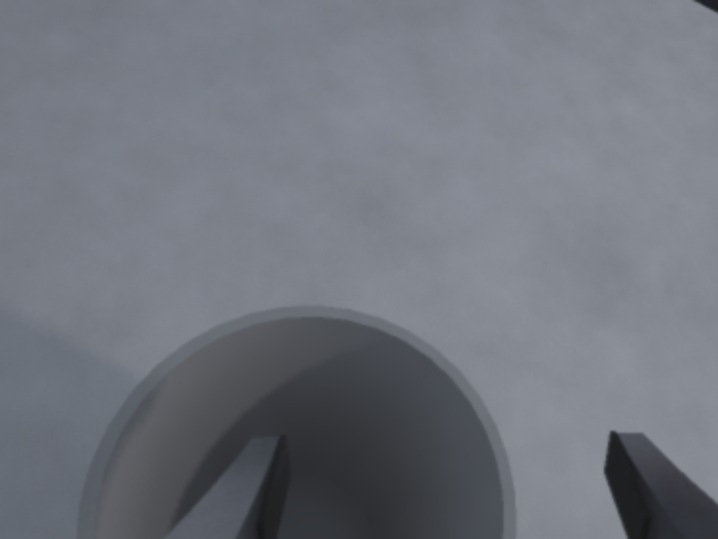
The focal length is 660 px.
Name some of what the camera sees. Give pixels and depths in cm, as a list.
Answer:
- cup (355, 518): 24.5 cm

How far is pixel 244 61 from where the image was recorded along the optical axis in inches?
13.89

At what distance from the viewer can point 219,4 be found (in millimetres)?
370

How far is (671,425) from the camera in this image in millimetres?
282

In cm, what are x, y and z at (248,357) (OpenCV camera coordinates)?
(-2.7, 2.2, 17.1)

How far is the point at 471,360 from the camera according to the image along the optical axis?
0.939ft

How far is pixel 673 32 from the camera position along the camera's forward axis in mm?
418

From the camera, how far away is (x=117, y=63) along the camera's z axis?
1.117 feet

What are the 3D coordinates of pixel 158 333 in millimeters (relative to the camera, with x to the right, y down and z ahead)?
(-79, 26, 276)

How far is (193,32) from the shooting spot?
358 millimetres

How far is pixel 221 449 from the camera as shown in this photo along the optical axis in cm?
20.4
